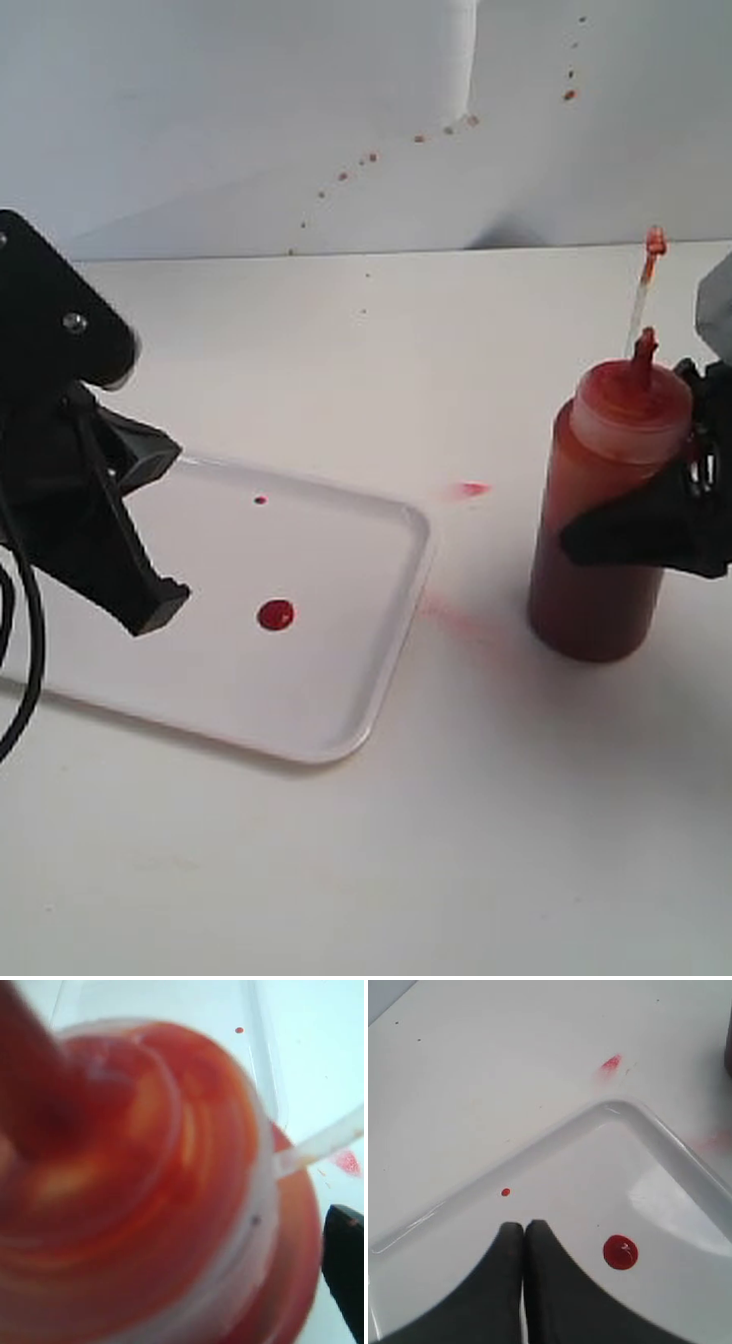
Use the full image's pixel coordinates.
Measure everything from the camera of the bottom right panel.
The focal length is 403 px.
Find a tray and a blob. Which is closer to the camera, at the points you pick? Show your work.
Tray: pixel (612, 1107), depth ≈ 31.5 cm
Blob: pixel (620, 1253), depth ≈ 25.9 cm
Compare the depths: 25.9 < 31.5
Answer: blob
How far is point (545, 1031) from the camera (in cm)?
38.0
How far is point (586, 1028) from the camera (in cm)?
36.5
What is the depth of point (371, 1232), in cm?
32.9
